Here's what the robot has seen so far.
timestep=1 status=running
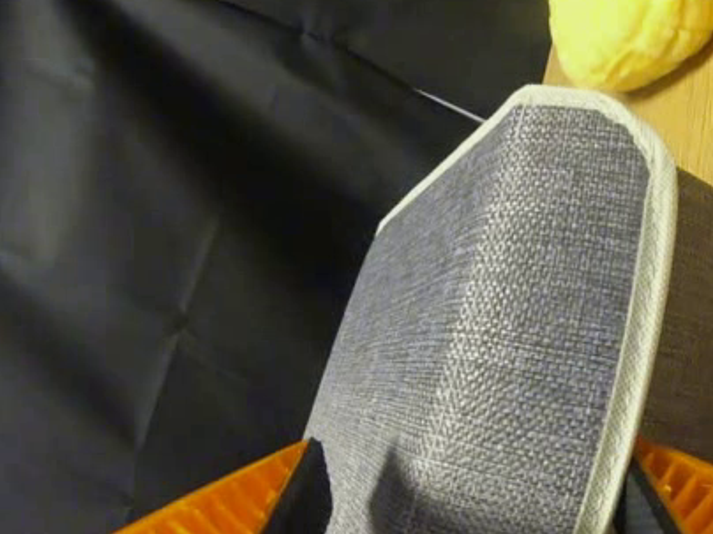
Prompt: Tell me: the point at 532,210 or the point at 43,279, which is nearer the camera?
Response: the point at 532,210

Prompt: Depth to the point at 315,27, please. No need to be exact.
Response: 99 cm

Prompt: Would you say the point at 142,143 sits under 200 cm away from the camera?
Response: yes

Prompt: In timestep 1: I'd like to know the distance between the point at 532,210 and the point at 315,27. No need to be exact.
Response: 99 cm

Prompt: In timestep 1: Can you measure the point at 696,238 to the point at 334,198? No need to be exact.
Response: 83 cm

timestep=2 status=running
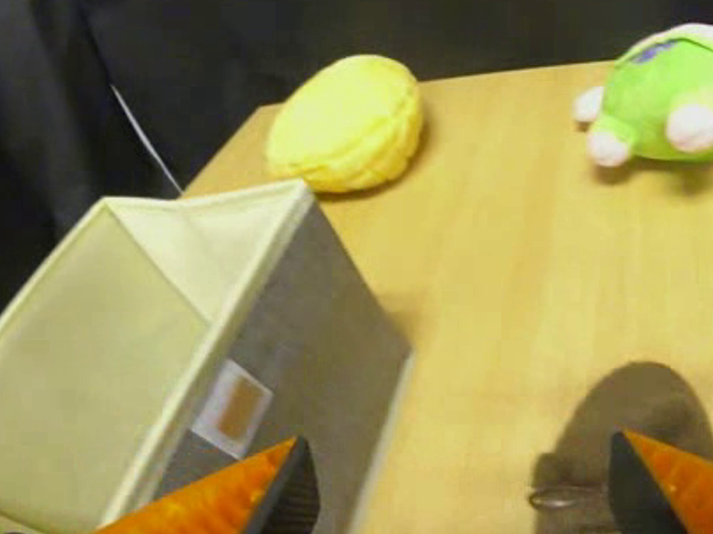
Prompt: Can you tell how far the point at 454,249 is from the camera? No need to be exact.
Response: 46 cm

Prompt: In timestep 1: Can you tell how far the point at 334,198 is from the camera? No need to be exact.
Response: 97 cm

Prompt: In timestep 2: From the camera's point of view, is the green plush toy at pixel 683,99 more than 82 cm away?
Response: no

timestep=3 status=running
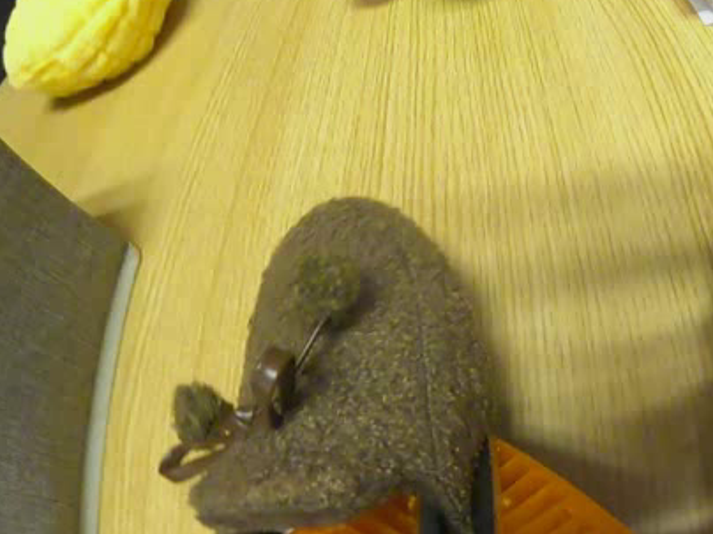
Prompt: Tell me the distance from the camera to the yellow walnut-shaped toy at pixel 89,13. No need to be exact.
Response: 38 cm

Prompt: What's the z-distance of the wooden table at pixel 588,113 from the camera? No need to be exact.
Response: 24 cm

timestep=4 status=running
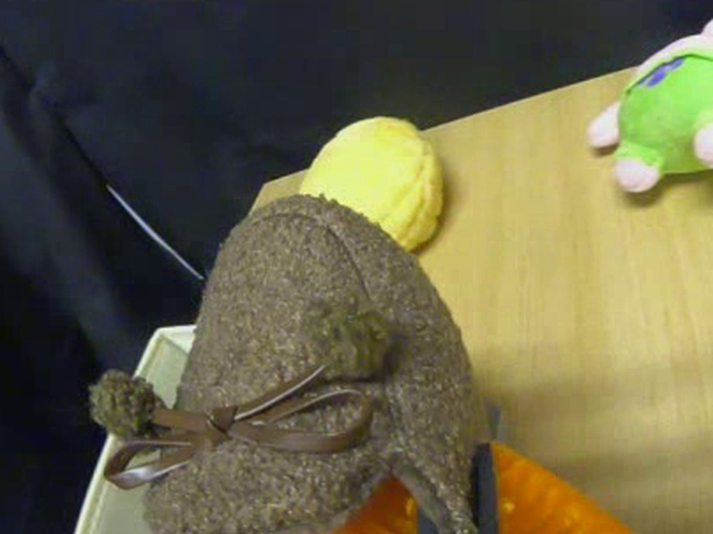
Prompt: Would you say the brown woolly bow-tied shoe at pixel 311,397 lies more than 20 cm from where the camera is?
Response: no

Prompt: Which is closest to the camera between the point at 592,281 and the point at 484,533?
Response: the point at 484,533

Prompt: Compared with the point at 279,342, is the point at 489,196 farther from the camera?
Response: yes

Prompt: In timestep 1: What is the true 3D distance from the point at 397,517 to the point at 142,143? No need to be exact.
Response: 93 cm

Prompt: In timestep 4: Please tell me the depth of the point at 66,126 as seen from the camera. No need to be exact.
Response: 93 cm

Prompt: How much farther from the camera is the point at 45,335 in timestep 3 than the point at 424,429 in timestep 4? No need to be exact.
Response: 11 cm

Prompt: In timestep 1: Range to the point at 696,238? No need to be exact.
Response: 16 cm

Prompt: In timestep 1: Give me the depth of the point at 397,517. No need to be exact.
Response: 13 cm

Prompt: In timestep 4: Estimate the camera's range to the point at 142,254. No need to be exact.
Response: 105 cm

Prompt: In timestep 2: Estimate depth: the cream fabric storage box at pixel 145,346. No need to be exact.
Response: 42 cm

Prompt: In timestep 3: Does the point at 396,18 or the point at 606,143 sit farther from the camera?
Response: the point at 396,18

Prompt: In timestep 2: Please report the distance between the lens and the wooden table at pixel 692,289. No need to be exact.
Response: 34 cm

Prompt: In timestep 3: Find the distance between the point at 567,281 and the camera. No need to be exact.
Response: 20 cm

